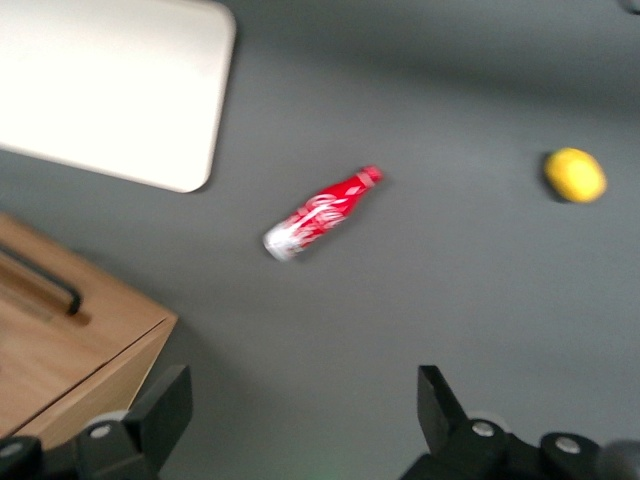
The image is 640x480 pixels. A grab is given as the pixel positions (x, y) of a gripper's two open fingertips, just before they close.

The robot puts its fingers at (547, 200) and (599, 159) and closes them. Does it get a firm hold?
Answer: Yes

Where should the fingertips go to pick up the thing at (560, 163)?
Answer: [[540, 186], [593, 155]]

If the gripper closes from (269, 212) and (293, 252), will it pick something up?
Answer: No

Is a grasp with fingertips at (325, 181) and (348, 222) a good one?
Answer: Yes

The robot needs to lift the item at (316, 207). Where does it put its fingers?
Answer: [[309, 191], [339, 229]]

